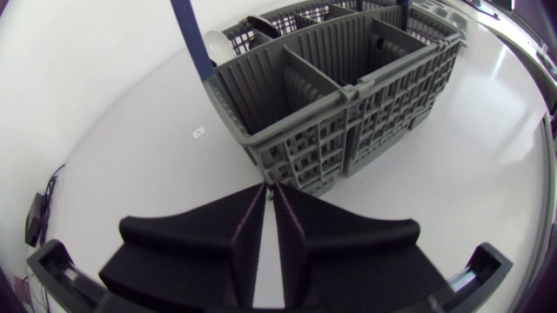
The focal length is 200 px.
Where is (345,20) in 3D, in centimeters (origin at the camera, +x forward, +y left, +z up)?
(13.8, -6.4, 10.5)

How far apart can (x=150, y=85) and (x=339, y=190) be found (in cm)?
48.6

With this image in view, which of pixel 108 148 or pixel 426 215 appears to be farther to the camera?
pixel 108 148

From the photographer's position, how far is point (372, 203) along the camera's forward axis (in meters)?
0.157

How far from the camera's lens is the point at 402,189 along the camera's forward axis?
15.5 centimetres

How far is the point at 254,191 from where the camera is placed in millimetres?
88

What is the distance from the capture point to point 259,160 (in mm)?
89

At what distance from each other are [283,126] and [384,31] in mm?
152

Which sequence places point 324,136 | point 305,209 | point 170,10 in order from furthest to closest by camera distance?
point 170,10 → point 324,136 → point 305,209

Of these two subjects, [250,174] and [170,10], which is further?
[170,10]

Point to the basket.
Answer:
[349,130]

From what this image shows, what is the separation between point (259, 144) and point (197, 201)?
6.28 inches

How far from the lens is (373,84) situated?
8.6cm

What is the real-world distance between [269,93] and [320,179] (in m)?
0.077

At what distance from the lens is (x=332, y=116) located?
0.094 m

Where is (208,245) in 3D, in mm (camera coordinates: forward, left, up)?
(36, 13, -22)

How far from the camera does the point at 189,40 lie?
0.095m

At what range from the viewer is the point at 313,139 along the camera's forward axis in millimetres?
102
